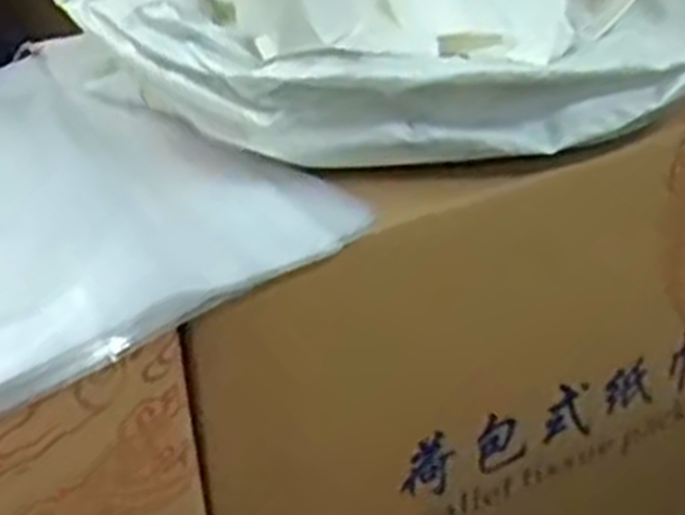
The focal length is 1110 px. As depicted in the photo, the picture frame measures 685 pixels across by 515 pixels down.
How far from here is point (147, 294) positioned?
0.59 meters

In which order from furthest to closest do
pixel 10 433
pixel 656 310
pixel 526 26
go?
pixel 656 310 > pixel 526 26 > pixel 10 433

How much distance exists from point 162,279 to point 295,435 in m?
0.17

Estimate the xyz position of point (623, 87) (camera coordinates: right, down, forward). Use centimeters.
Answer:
(15.7, -9.6, 64.4)

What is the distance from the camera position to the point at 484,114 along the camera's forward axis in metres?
0.65

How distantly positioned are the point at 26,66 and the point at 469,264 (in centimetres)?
40.6

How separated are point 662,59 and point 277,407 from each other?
31.1cm

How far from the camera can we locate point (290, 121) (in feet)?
2.11

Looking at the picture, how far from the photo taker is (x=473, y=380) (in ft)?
2.44

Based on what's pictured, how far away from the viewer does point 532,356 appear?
2.481 feet

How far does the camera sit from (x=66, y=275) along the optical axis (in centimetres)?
59.2

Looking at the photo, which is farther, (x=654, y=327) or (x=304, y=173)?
(x=654, y=327)

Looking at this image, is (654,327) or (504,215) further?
(654,327)

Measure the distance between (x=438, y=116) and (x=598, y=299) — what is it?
197 mm

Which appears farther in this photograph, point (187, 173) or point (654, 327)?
point (654, 327)

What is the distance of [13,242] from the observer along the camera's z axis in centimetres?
61.4

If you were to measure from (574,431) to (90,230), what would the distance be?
14.45 inches

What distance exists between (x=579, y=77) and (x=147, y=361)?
0.28 meters

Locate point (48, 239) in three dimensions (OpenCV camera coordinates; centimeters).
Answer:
(-16.9, -1.0, 62.2)

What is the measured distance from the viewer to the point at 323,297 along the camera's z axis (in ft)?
2.22

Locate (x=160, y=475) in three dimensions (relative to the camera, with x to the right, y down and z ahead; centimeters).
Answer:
(-10.6, 12.7, 63.9)

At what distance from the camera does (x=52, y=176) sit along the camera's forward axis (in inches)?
26.91

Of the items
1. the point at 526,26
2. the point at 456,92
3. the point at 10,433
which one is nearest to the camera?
the point at 10,433
